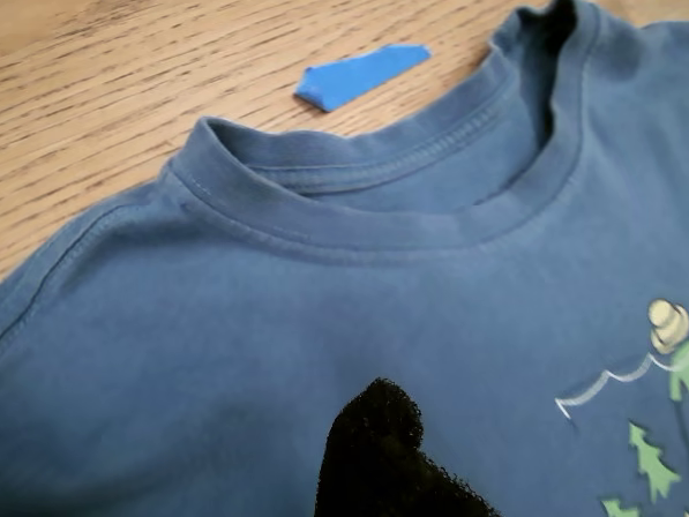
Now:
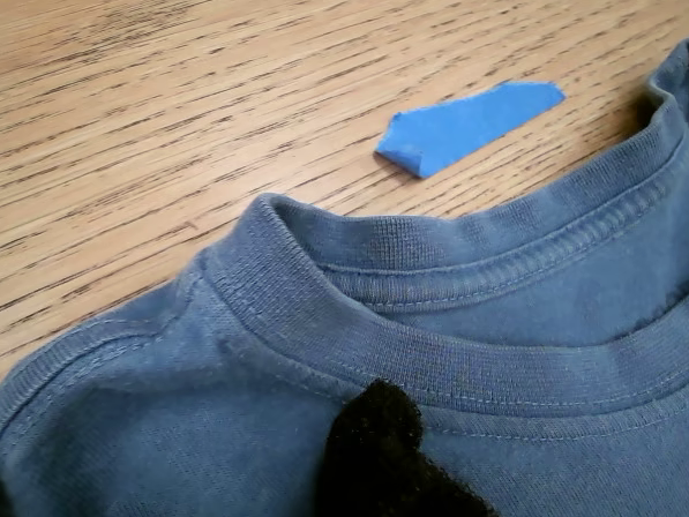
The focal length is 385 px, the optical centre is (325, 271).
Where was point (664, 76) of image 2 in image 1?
[498, 36]
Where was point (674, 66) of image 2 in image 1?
[507, 28]
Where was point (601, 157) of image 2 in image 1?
[448, 92]
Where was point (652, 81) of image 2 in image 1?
[490, 40]
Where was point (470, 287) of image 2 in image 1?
[356, 178]
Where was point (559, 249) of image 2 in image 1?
[419, 155]
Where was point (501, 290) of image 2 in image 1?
[379, 180]
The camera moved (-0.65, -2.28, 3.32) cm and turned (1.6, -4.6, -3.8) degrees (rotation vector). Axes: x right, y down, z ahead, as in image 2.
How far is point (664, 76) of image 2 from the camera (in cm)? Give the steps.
In image 1: (498, 36)
Lens distortion: too large to triangulate
Depth by eye ~ 8.2 cm
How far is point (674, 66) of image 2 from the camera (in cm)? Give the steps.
In image 1: (507, 28)
Lens distortion: too large to triangulate
Depth by eye ~ 8.2 cm
